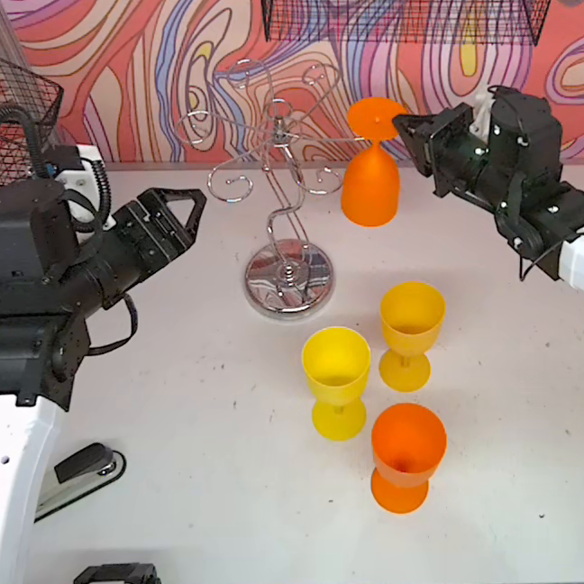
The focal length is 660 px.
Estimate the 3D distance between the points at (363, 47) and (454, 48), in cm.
15.3
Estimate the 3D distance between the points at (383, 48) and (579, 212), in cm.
58.1
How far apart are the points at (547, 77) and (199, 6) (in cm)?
60.0
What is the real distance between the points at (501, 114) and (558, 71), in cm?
57.7
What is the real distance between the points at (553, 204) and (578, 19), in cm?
53.5
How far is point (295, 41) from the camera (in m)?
1.092
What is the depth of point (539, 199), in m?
0.664
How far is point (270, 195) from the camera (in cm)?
94.4
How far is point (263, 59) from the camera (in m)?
1.110
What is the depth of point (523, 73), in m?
1.148
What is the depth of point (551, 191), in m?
0.667
